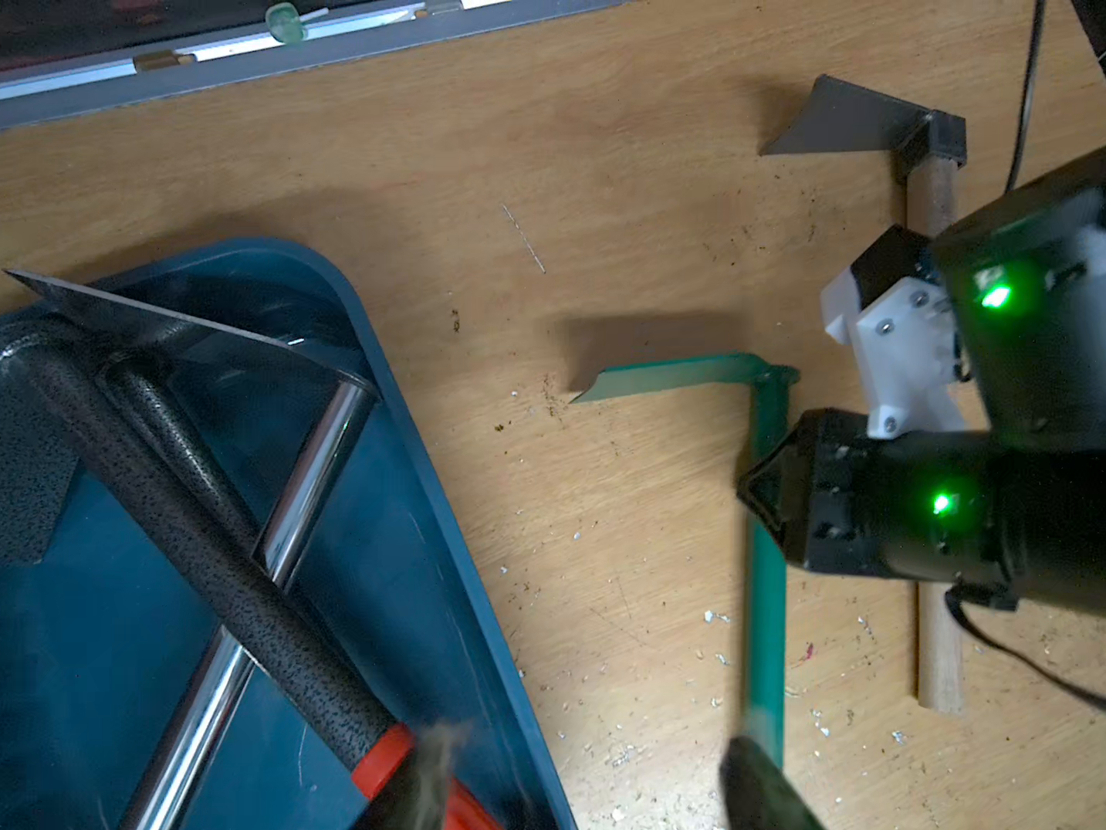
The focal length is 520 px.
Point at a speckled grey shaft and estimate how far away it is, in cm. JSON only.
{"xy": [44, 364], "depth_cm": 22.3}
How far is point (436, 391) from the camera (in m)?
0.314
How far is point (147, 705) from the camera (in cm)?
27.2
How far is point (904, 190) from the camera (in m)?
0.369
